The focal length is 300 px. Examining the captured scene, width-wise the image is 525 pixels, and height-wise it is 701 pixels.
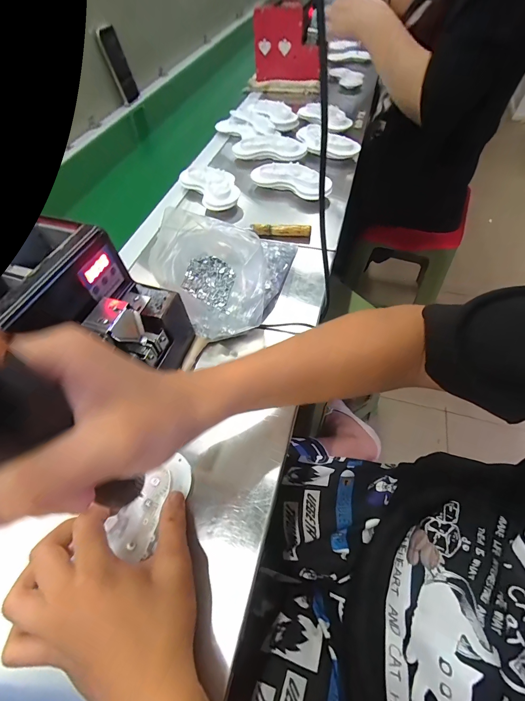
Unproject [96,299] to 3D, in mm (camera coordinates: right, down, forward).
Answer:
(-153, -47, 274)

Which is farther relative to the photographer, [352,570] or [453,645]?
[352,570]

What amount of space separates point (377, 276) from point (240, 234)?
1224mm

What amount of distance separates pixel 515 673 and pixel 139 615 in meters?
0.271

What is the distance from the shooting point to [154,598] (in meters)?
0.194

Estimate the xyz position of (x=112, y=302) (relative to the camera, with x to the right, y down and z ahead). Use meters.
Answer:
(-0.138, -0.044, 0.273)

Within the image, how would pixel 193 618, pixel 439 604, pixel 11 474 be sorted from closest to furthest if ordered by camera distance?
pixel 11 474, pixel 193 618, pixel 439 604

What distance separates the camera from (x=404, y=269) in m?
1.361

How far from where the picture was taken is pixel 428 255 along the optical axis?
37.39 inches

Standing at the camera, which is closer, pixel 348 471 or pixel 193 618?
pixel 193 618

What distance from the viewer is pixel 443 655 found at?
24.8 centimetres

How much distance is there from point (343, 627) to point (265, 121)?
91.8cm

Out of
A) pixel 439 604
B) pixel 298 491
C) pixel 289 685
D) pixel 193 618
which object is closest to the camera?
pixel 193 618

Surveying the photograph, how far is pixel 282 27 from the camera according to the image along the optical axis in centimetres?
78.9

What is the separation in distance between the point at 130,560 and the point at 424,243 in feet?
3.410

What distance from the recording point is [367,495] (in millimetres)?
376

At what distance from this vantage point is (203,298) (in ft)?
1.285

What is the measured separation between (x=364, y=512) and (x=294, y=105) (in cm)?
104.3

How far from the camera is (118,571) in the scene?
201 millimetres

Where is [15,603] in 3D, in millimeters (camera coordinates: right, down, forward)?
(-171, 175, 205)

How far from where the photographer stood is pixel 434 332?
0.255m

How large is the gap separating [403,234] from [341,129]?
39.3 cm

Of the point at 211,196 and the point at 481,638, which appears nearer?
the point at 481,638
